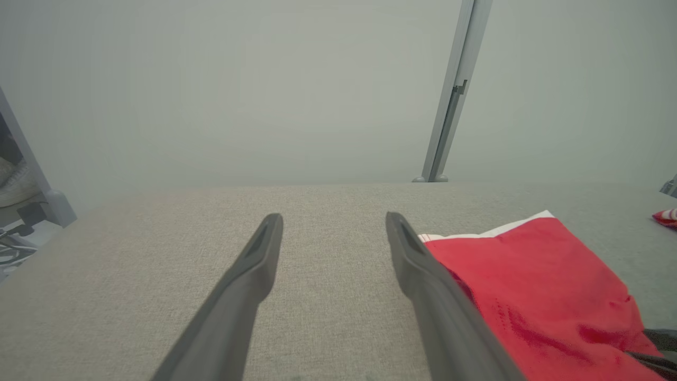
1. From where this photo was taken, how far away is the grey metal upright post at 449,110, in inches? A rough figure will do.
About 27 in
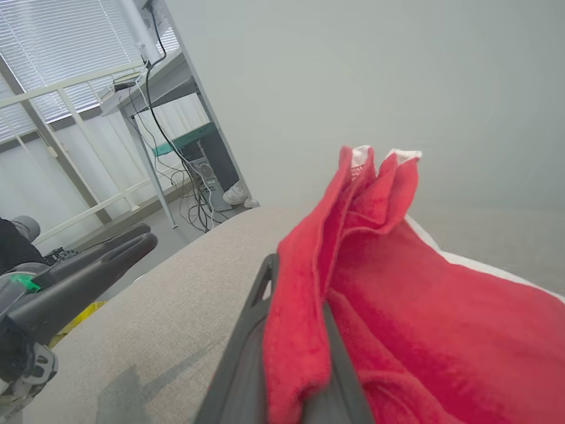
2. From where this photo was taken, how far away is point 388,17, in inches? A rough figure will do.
About 20 in
